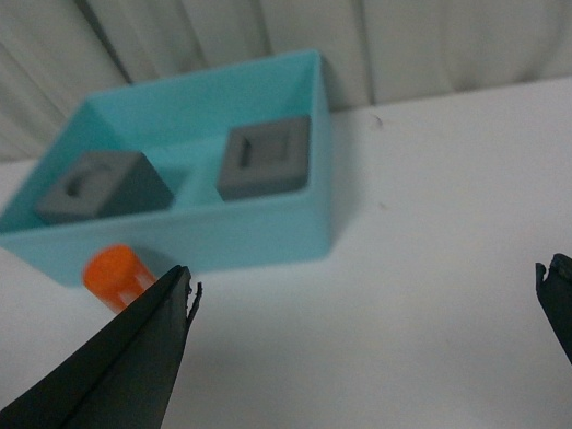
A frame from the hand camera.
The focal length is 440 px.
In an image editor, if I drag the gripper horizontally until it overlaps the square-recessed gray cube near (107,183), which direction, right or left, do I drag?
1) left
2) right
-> 1) left
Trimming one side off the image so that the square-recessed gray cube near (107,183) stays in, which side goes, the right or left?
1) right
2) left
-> 1) right
